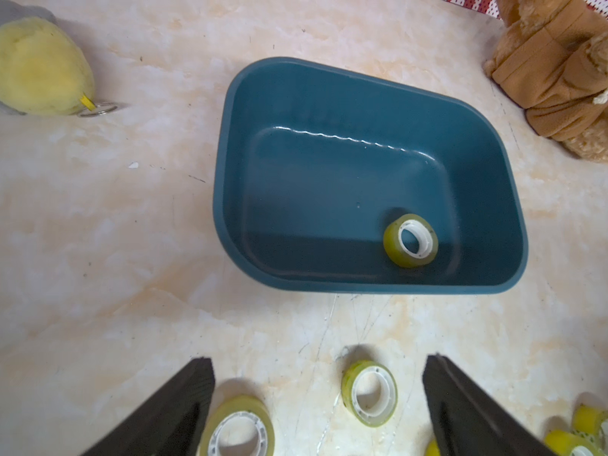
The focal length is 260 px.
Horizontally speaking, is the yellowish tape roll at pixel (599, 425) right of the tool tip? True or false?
True

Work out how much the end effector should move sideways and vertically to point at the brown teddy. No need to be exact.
297 mm to the right, 96 mm up

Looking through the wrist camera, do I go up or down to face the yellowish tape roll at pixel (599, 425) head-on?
Down

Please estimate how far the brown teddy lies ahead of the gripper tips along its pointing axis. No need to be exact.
252 mm

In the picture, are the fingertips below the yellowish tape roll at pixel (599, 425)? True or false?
False

